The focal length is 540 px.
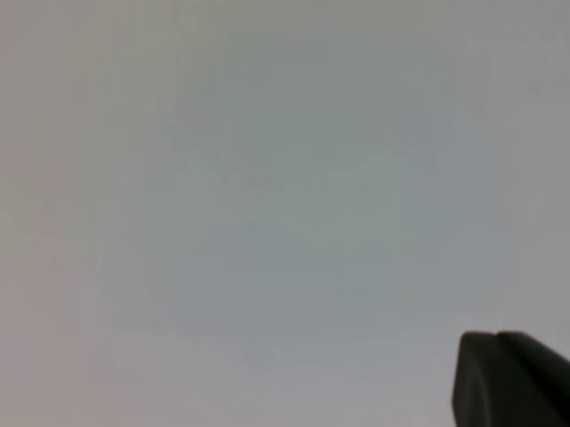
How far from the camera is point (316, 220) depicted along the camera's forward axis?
1.207 ft

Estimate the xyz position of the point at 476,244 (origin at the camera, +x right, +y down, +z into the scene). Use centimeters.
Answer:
(13.7, 1.0, 37.0)

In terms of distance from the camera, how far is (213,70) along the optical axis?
1.142ft

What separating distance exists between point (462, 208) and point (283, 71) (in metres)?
0.15

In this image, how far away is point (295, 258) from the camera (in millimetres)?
375

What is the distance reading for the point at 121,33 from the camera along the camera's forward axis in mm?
344

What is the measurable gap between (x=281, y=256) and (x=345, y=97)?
0.375ft

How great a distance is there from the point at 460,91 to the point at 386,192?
79 mm

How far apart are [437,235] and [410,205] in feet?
0.09

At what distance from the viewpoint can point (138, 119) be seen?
1.166 feet

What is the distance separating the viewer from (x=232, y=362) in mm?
396

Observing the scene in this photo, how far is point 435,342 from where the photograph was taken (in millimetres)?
389

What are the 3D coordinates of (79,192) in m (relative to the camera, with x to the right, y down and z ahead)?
(-0.132, -0.025, 0.367)

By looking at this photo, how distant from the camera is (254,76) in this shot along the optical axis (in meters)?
0.35

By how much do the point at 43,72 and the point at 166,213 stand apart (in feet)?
0.39

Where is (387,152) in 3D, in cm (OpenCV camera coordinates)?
(7.4, -5.1, 35.7)

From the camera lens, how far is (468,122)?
35.3 cm

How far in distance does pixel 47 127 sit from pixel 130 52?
0.07m
